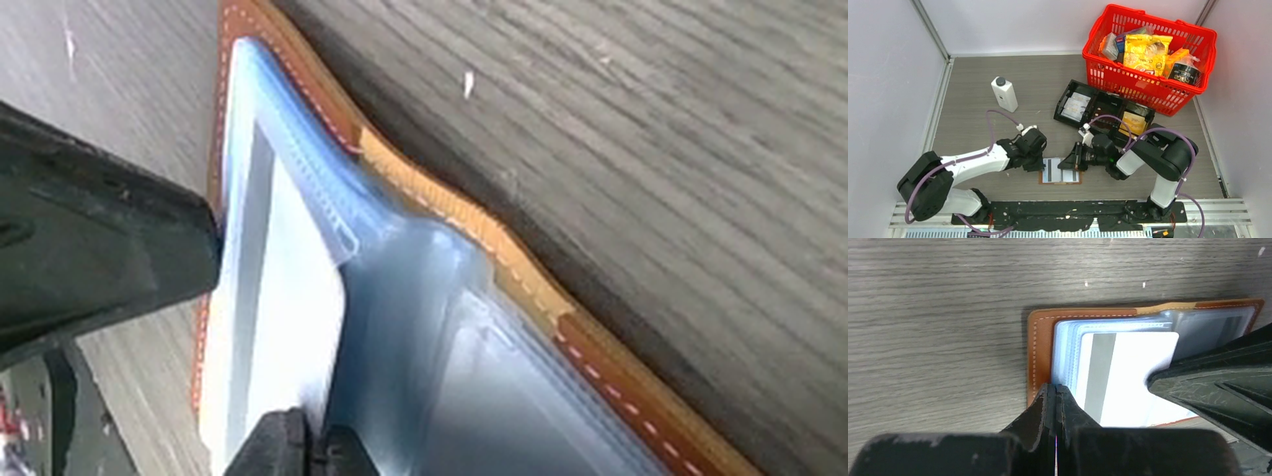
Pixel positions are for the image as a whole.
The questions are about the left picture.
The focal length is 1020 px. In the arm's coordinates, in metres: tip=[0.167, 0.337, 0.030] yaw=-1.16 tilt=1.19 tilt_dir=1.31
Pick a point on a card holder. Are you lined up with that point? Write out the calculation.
Card holder: at (657, 415)
Spot straight below the gripper: (395, 426)
Error right in the image ≈ 0.056 m
Error up in the image ≈ 0.020 m
Image right, in the arm's axes = (cos(yaw), sin(yaw)) = (cos(-1.16), sin(-1.16)) = (0.399, -0.917)
Image up, in the arm's axes = (-sin(yaw), cos(yaw)) = (0.917, 0.399)
Move = error right × image right + error up × image up = 0.056 × (0.399, -0.917) + 0.020 × (0.917, 0.399) = (0.041, -0.043) m
Goal = tip + move = (0.167, 0.337) + (0.041, -0.043) = (0.208, 0.294) m
Length of the move = √(0.041² + (-0.043)²) = 0.059 m
Lined up (within 0.02 m)? 0.059 ≥ 0.02, so no
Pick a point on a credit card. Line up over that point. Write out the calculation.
Credit card: at (283, 283)
Spot straight below the gripper: (395, 426)
Error right in the image ≈ -0.013 m
Error up in the image ≈ 0.021 m
Image right, in the arm's axes = (cos(yaw), sin(yaw)) = (cos(-1.16), sin(-1.16)) = (0.399, -0.917)
Image up, in the arm's axes = (-sin(yaw), cos(yaw)) = (0.917, 0.399)
Move = error right × image right + error up × image up = -0.013 × (0.399, -0.917) + 0.021 × (0.917, 0.399) = (0.014, 0.020) m
Goal = tip + move = (0.167, 0.337) + (0.014, 0.020) = (0.181, 0.357) m
Length of the move = √(0.014² + 0.020²) = 0.024 m
Already lined up (within 0.02 m)? 0.024 ≥ 0.02, so no
